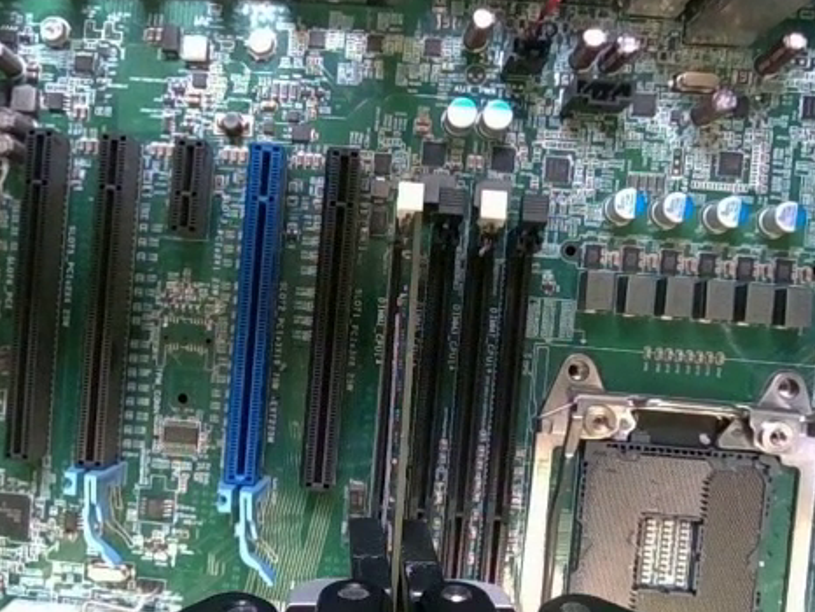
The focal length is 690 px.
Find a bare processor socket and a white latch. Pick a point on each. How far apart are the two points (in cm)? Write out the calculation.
Bare processor socket: at (677, 521), depth: about 18.4 cm
White latch: at (411, 193), depth: about 17.0 cm
Gap in the image plane: about 11.2 cm
Depth gap = 18.4 - 17.0 = 1.4 cm
Straight-line distance = sqrt(gap in the image plane^2 + depth gap^2) = sqrt(11.2^2 + 1.4^2) = 11.3 cm
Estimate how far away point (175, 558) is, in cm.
19.3
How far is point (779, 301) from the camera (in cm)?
17.7
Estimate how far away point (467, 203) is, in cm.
18.6
